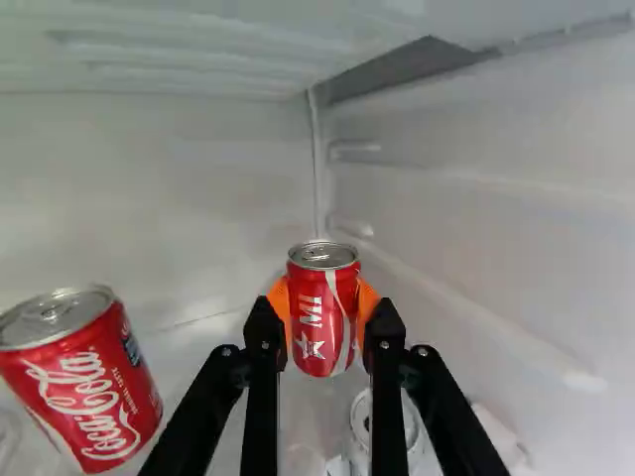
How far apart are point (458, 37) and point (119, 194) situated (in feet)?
0.940

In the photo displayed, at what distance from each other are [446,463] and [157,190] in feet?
0.970

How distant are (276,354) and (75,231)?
237 mm

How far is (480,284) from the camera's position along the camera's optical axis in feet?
0.515

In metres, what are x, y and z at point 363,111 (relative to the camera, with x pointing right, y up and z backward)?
(0.035, 0.131, -0.225)

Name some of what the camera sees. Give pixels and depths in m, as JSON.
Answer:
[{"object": "red can", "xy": [322, 312], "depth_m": 0.131}]

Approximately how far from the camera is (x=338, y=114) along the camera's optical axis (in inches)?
10.24

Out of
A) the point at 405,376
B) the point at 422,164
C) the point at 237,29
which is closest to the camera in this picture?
the point at 237,29

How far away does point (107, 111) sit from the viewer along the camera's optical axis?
0.201m

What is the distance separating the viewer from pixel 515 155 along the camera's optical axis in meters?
0.126

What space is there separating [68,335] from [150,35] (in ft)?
0.457

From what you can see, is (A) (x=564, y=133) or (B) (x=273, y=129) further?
(B) (x=273, y=129)

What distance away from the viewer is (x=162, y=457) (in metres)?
0.078

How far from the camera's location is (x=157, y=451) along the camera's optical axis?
79 mm

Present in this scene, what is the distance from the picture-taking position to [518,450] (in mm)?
154

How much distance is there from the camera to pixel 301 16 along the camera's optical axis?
0.084m

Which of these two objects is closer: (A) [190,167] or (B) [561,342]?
(B) [561,342]

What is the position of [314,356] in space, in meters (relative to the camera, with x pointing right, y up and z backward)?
(-0.007, -0.064, -0.139)
